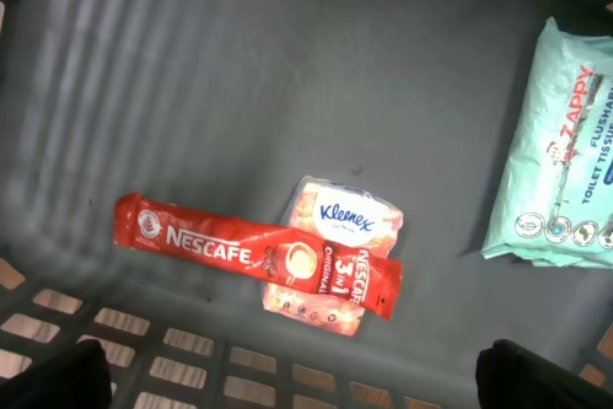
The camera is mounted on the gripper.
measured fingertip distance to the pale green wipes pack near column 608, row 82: 19.9 centimetres
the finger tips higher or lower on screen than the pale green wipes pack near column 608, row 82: lower
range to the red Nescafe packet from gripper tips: 10.6 centimetres
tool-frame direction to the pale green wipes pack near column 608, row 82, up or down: up
